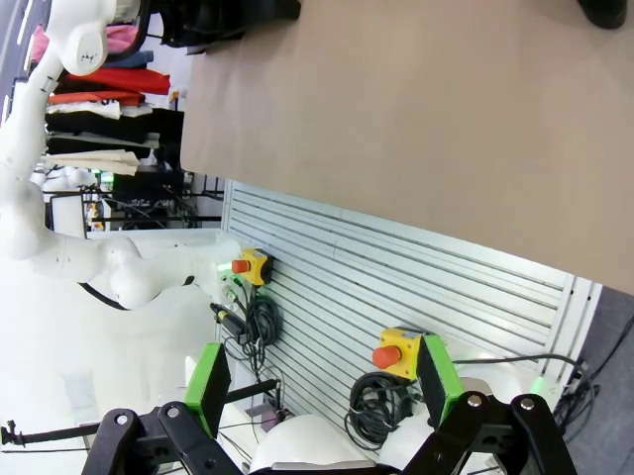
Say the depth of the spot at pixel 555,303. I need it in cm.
45.6cm

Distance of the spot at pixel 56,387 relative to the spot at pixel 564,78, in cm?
245.5cm

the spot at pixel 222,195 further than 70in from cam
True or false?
true

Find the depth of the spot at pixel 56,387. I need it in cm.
160.2cm

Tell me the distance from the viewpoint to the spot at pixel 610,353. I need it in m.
0.994m

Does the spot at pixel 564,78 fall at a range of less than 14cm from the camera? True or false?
false

